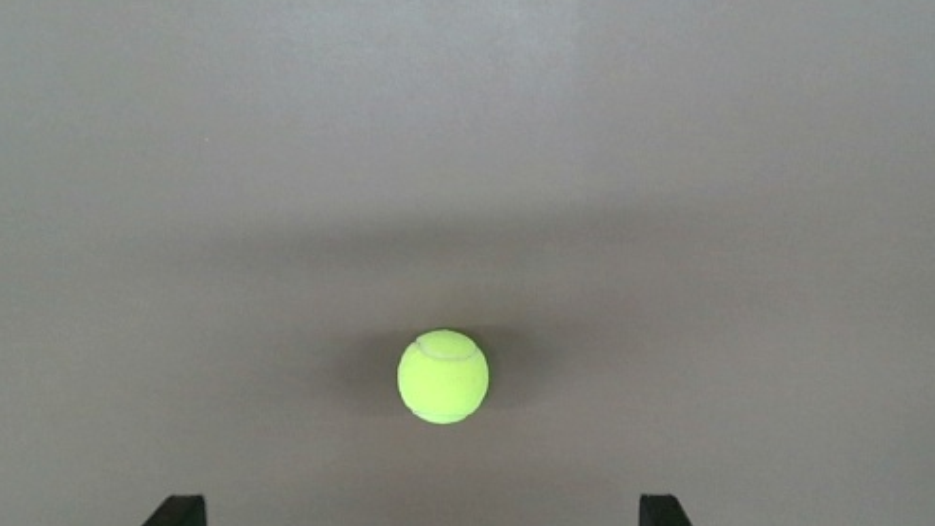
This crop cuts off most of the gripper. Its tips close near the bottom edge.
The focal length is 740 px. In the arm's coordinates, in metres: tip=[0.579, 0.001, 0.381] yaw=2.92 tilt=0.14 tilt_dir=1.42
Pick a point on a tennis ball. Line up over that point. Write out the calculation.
Tennis ball: at (441, 368)
Going straight down, the gripper lands at: (451, 208)
Offset right in the picture ≈ -0.008 m
Offset up in the picture ≈ -0.096 m
Picture right, in the arm's axes = (cos(yaw), sin(yaw)) = (cos(2.92), sin(2.92)) = (-0.976, 0.220)
Picture up, in the arm's axes = (-sin(yaw), cos(yaw)) = (-0.220, -0.976)
Move = offset right * picture right + offset up * picture up = -0.008 * (-0.976, 0.220) + (-0.096) * (-0.220, -0.976) = (0.029, 0.092) m
New position = tip + move = (0.579, 0.001) + (0.029, 0.092) = (0.608, 0.093) m
Length of the move = sqrt(0.029^2 + 0.092^2) = 0.096 m
Lined up before the move (within 0.02 m)? 0.096 >= 0.02, so no
